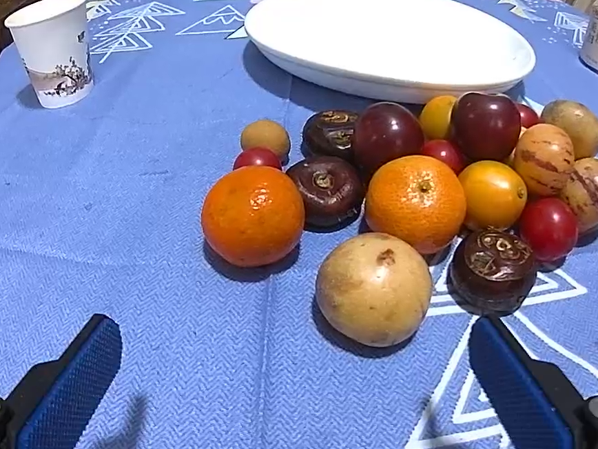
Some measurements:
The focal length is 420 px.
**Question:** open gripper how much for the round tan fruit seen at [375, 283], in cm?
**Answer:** 4.4

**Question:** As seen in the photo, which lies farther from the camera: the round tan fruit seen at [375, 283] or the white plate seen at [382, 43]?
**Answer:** white plate

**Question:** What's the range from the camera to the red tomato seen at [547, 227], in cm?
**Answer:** 18.2

